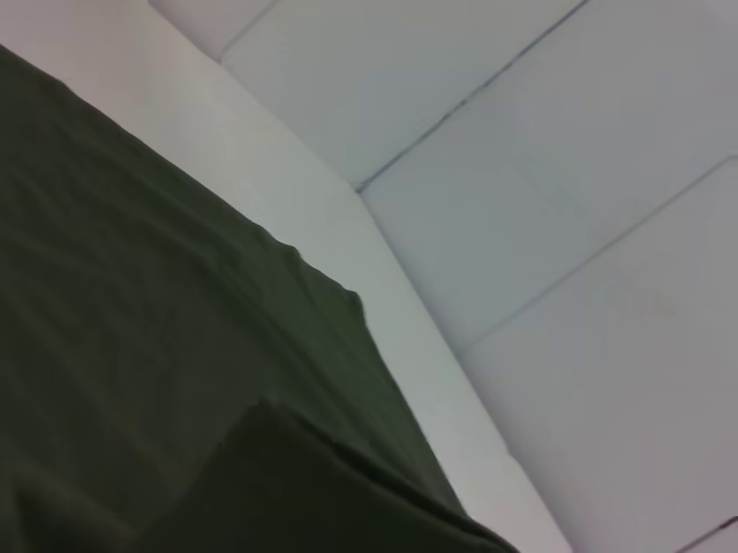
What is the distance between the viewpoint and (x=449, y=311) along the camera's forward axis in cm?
114.7

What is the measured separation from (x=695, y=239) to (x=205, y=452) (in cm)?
85.5

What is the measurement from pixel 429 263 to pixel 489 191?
15.6 centimetres

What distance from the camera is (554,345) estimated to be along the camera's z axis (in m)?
1.038

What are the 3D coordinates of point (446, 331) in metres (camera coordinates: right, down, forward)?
(0.138, 0.080, 1.135)

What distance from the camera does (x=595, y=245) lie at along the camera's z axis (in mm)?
1062

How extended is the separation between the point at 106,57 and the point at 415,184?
0.706m

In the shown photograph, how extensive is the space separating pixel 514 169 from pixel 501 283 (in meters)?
0.201

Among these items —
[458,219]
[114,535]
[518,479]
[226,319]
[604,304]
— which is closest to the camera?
[114,535]

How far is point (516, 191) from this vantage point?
3.802 feet

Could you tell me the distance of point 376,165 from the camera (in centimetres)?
129.3

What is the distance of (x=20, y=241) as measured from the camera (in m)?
0.342

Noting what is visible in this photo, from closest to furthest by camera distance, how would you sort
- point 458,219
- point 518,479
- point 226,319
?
point 226,319 → point 518,479 → point 458,219

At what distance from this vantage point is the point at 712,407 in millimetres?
901

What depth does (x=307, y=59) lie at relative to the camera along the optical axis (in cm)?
107.6

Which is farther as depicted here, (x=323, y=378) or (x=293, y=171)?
(x=293, y=171)

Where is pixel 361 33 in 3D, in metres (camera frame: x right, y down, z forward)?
(0.000, -0.381, 1.084)

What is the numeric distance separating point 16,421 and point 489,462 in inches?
25.16

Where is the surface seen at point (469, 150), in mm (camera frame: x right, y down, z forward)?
(189, -230, 1227)

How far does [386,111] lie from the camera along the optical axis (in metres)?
1.212

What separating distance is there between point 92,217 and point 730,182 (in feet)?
2.942

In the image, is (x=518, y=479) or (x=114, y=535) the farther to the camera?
(x=518, y=479)

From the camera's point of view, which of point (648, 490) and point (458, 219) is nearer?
point (648, 490)
